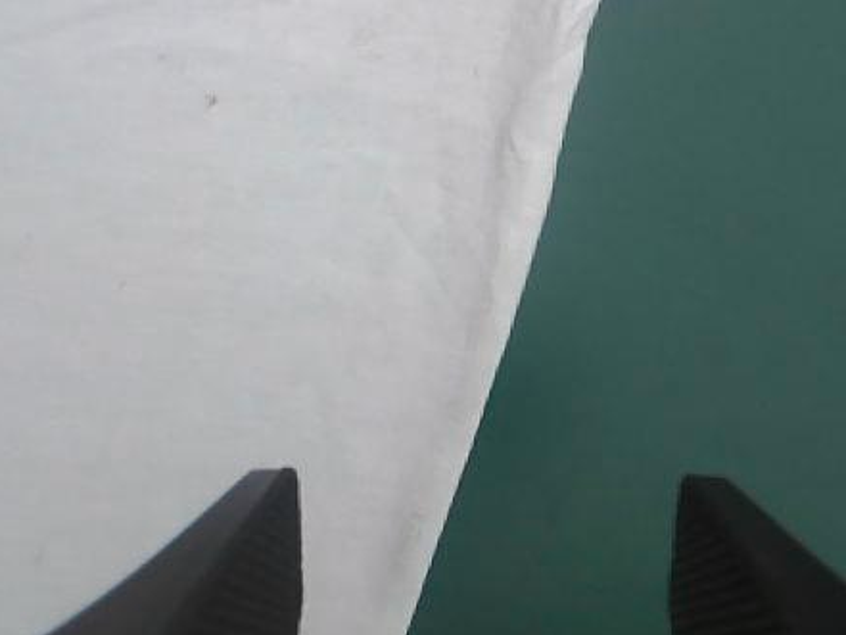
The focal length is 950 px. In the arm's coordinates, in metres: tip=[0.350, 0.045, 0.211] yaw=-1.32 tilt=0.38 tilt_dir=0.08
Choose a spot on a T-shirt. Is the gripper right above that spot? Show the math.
T-shirt: pixel (213, 142)
Where the gripper would land: (447, 417)
Gap right in the image: about -0.061 m
Gap up in the image: about 0.069 m
Image right, in the arm's axes = (cos(yaw), sin(yaw)) = (cos(-1.32), sin(-1.32)) = (0.248, -0.969)
Image up, in the arm's axes = (-sin(yaw), cos(yaw)) = (0.969, 0.248)
Move = gap right * image right + gap up * image up = -0.061 * (0.248, -0.969) + 0.069 * (0.969, 0.248) = (0.052, 0.076) m
Target = tip + move = (0.350, 0.045) + (0.052, 0.076) = (0.402, 0.121) m
Length of the move = sqrt(0.052^2 + 0.076^2) = 0.092 m
Lined up (within 0.02 m)? 0.092 >= 0.02, so no
